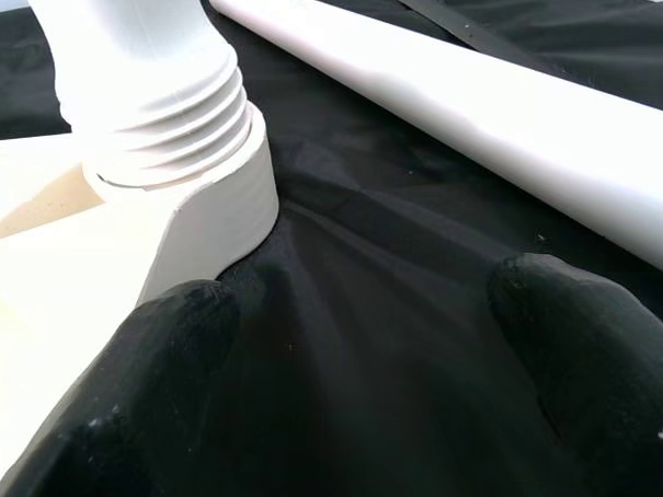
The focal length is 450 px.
(1) Which one's nearer, the point at (608,189) or the point at (311,104)?
Solution: the point at (608,189)
(2) Which is closer to the camera if you compare the point at (403,261) and the point at (330,165)?
Solution: the point at (403,261)
(3) How far is the black cloth seen at (412,265) from me, looking through this camera in cm?
Solution: 14.8cm
(4) How far is the point at (556,373) from where the picture was taken in cm?
Solution: 7.6cm
(5) Checking: how far is the point at (556,373) from the black cloth seen at (412,265) in cm?
Solution: 7.4cm
(6) Say which is nearer to the lens: the point at (375,200) or the point at (229,149).
Solution: the point at (229,149)
(7) From the point at (375,200), how far is the point at (229,149) in cm?
Solution: 5.7cm
